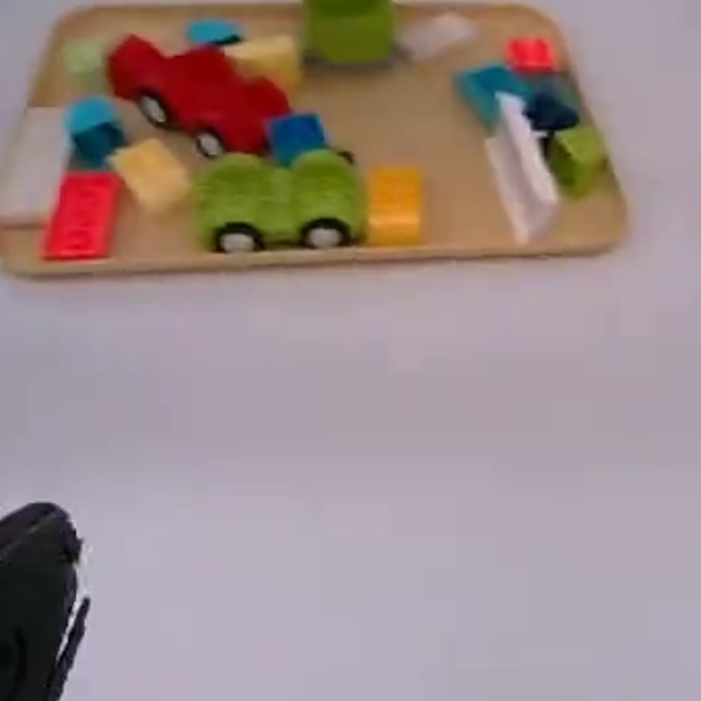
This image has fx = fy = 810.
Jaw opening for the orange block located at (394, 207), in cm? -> 3.3 cm.
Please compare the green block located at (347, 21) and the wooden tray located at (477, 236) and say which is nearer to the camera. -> The wooden tray.
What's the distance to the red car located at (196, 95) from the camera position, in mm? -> 511 mm.
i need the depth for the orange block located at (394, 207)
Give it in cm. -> 47.6 cm.
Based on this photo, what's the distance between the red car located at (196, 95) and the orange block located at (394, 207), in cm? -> 15.1 cm.
